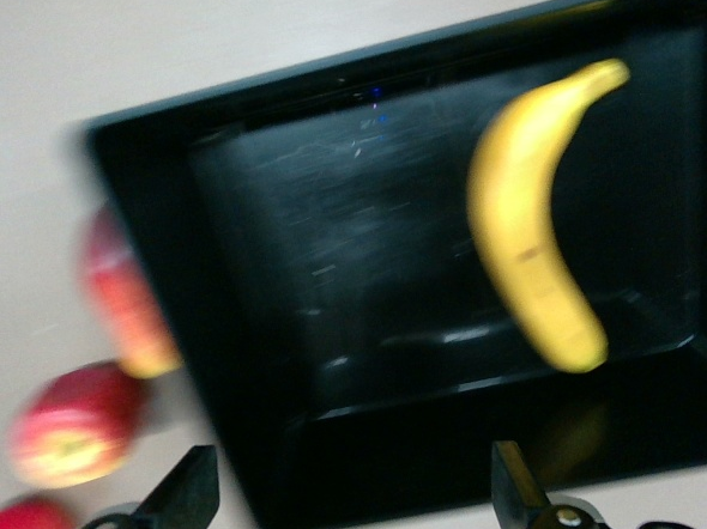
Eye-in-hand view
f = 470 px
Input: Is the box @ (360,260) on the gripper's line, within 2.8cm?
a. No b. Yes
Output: a.
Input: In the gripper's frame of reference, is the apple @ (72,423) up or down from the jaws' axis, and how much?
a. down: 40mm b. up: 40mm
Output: a.
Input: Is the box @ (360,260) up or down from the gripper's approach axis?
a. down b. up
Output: b.
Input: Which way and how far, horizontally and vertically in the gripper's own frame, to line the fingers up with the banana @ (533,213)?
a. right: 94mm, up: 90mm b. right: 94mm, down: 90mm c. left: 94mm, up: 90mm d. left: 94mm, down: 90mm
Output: a.
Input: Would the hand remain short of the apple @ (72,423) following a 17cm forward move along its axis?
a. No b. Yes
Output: a.
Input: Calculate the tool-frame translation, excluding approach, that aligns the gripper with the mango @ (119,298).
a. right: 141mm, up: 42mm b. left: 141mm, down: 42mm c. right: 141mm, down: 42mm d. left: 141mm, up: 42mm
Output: d.
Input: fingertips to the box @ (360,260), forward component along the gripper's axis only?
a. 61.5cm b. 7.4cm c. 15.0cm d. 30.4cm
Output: c.
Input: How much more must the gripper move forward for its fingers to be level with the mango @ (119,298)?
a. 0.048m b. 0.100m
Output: b.
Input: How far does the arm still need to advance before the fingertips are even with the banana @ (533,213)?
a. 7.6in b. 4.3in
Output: b.
